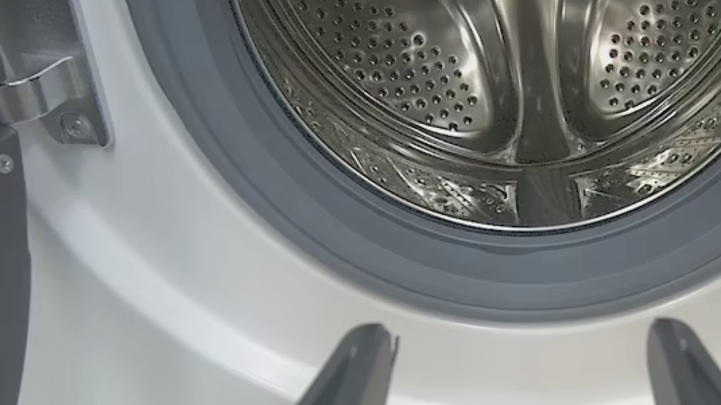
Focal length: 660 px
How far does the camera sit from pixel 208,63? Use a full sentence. Pixel 208,63 is at a depth of 12.1 inches.
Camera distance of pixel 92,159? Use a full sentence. The depth of pixel 92,159 is 12.9 inches.
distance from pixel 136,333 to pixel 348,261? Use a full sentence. Pixel 136,333 and pixel 348,261 sit about 4.4 inches from each other.
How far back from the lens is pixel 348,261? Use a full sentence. In this image, the depth of pixel 348,261 is roughly 13.8 inches.
